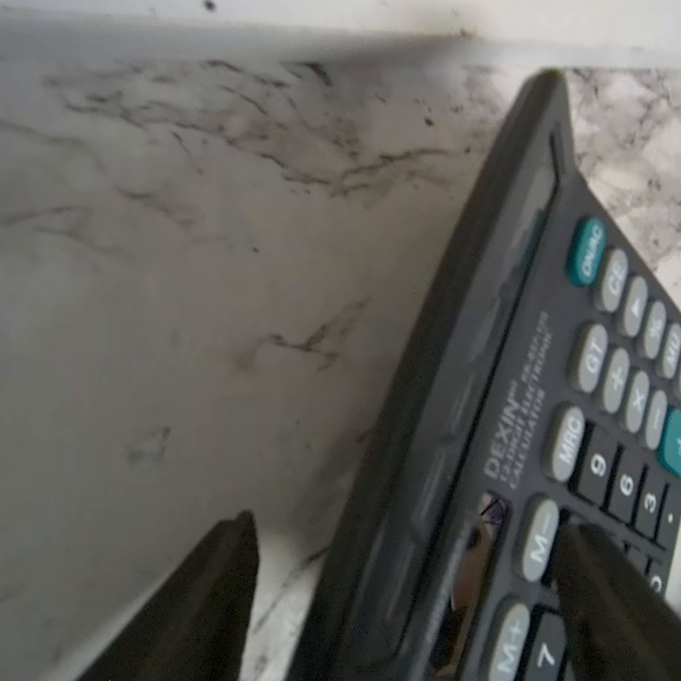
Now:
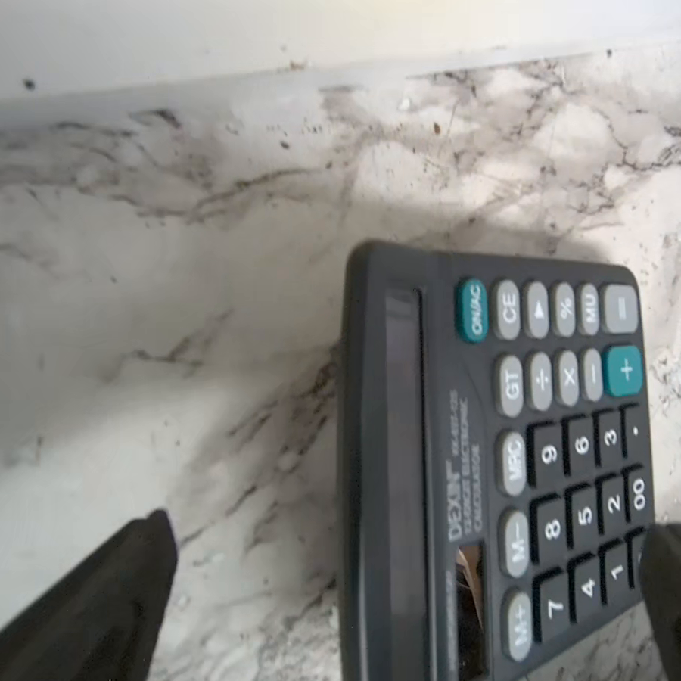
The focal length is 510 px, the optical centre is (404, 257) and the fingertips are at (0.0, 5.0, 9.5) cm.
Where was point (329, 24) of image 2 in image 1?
out of view
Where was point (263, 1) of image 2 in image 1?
out of view
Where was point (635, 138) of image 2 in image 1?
out of view
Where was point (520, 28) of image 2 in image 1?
[654, 32]
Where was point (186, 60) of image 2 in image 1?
[363, 8]
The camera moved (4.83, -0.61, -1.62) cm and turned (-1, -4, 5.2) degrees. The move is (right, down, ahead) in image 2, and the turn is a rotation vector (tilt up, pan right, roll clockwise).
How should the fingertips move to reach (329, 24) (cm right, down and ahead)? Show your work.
In image 1: out of view, so can't triangulate
Depth by eye ~ 14.6 cm
Right of the camera ~ -2.2 cm
Down from the camera ~ -6.3 cm
Offset = (right, down, depth) - fingertips = (-2.2, -6.3, 14.6) - (0.0, 5.0, 9.5) = (-2.2, -11.3, 5.1) cm
Would closing now pinch that exact spot? no
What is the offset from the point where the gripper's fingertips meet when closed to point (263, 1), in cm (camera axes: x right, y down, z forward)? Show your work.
In image 1: out of view, so can't triangulate
Depth by eye ~ 13.7 cm
Right of the camera ~ -3.8 cm
Down from the camera ~ -6.5 cm
Offset = (right, down, depth) - fingertips = (-3.8, -6.5, 13.7) - (0.0, 5.0, 9.5) = (-3.8, -11.5, 4.2) cm
Would closing now pinch that exact spot? no
